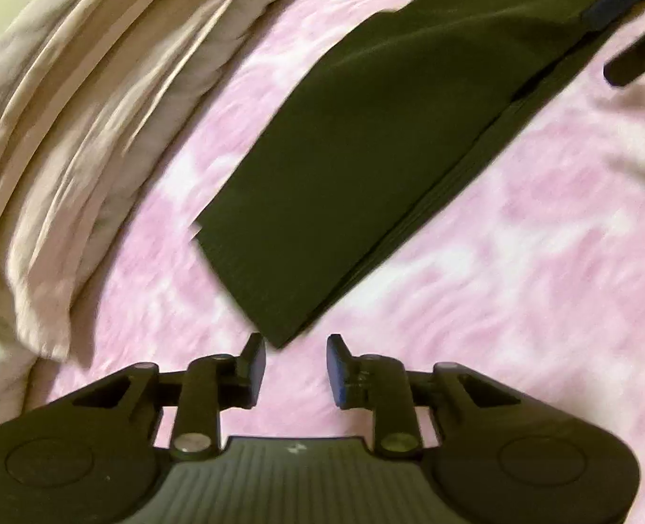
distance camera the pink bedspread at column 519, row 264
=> Estimated at 20.8 centimeters.
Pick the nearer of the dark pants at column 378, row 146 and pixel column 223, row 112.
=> The dark pants at column 378, row 146 is closer to the camera.
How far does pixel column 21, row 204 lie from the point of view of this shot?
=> Roughly 29.7 centimeters.
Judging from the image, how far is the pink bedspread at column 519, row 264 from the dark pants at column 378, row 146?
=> Roughly 13.9 centimeters in a straight line.
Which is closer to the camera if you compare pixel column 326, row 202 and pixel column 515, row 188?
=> Pixel column 515, row 188 is in front.
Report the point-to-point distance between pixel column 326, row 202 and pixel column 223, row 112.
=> approx 20.7 centimeters
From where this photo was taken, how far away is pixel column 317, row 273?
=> It's 26.0 centimeters away.
